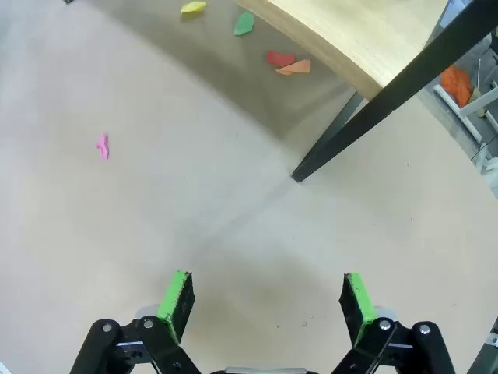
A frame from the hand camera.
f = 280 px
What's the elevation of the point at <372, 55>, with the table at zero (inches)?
6.4 inches
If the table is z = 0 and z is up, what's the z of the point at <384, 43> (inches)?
6.4 inches
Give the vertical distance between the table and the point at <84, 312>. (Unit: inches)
0.0 inches
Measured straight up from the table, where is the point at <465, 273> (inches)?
0.0 inches
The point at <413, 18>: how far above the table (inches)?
6.4 inches
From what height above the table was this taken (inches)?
10.1 inches
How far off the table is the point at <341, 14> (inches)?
6.4 inches
